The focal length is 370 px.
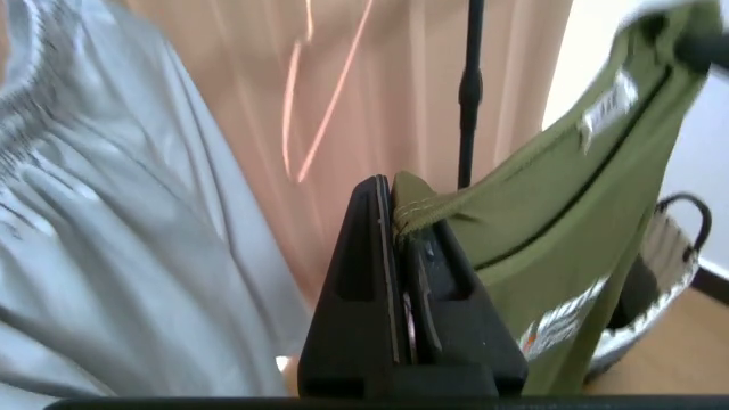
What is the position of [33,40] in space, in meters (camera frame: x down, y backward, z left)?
(-0.103, -0.235, 0.203)

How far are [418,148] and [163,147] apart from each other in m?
0.757

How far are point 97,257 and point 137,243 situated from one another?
0.038m

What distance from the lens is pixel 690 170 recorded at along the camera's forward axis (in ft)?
3.339

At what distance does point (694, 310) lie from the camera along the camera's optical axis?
3.437 ft

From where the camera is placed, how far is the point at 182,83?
1.300 feet

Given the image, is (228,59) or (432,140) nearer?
(228,59)

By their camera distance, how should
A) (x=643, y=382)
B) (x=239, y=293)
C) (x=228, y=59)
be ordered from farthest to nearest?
(x=643, y=382), (x=228, y=59), (x=239, y=293)

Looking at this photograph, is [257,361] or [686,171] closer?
[257,361]

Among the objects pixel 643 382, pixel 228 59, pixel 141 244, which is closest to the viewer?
pixel 141 244

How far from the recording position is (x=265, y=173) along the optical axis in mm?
775

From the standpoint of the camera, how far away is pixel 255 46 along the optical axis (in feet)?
2.099

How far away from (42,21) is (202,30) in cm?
36.3

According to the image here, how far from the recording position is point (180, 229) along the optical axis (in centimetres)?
38.4

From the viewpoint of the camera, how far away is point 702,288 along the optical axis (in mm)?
1088

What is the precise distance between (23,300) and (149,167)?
0.483 feet

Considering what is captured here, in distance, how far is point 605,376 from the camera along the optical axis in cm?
93.0

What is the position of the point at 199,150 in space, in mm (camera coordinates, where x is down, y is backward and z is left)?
(-59, -417, 176)

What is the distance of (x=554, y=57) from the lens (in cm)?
116.4

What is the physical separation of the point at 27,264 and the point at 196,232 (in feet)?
0.591

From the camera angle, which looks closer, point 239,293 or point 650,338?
point 239,293

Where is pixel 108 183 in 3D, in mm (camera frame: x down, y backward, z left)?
(-15, -299, 199)

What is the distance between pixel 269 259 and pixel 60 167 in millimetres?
360
